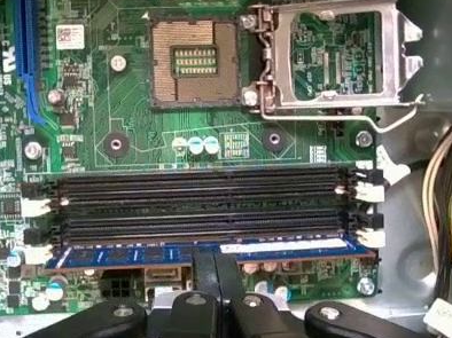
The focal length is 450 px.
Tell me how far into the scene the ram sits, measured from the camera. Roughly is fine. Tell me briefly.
Estimated at 19cm.
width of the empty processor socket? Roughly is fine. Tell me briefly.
4cm, roughly.
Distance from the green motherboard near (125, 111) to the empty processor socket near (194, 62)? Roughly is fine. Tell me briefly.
roughly 4cm
